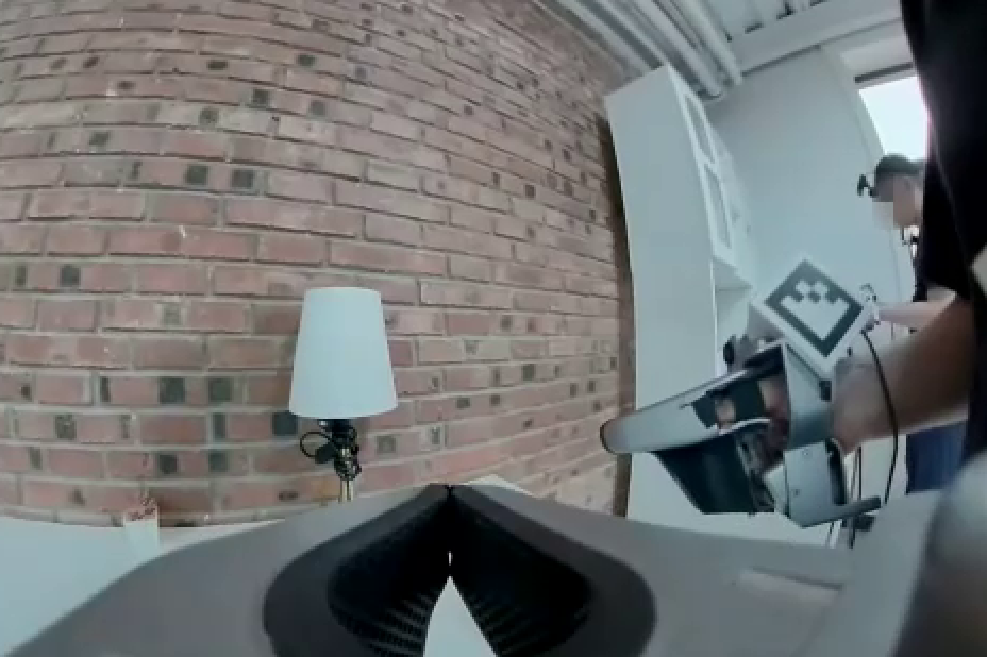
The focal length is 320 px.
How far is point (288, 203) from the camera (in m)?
0.51
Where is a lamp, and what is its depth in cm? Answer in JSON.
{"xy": [339, 356], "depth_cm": 40.5}
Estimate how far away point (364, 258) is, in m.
0.57
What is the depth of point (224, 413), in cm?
44.5
